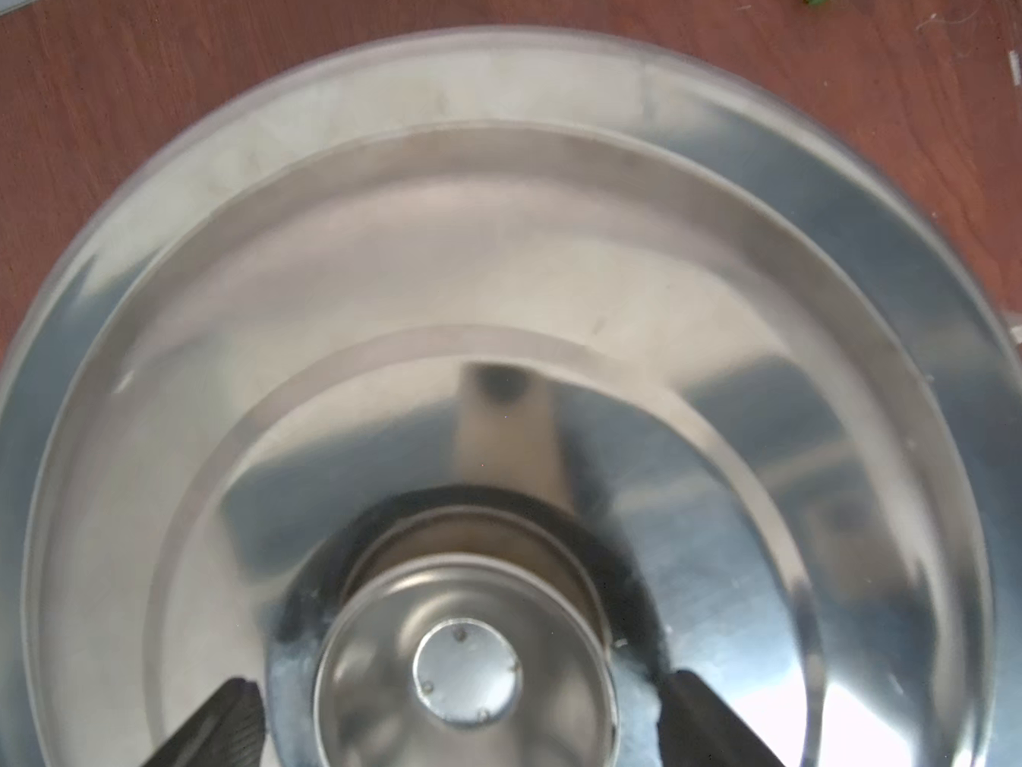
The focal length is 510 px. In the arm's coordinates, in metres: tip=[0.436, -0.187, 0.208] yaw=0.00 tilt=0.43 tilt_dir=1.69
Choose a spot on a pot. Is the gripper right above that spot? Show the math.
Pot: pixel (508, 313)
Going straight down, the gripper lands at: (485, 477)
Gap right in the image ~ 0.008 m
Gap up in the image ~ 0.067 m
Image right, in the arm's axes = (cos(yaw), sin(yaw)) = (cos(0.00), sin(0.00)) = (1.000, 0.000)
Image up, in the arm's axes = (-sin(yaw), cos(yaw)) = (0.000, 1.000)
Move = gap right * image right + gap up * image up = 0.008 * (1.000, 0.000) + 0.067 * (0.000, 1.000) = (0.008, 0.067) m
New position = tip + move = (0.436, -0.187) + (0.008, 0.067) = (0.444, -0.120) m
Length of the move = sqrt(0.008**2 + 0.067**2) = 0.067 m
Lined up (within 0.02 m)? 0.067 >= 0.02, so no
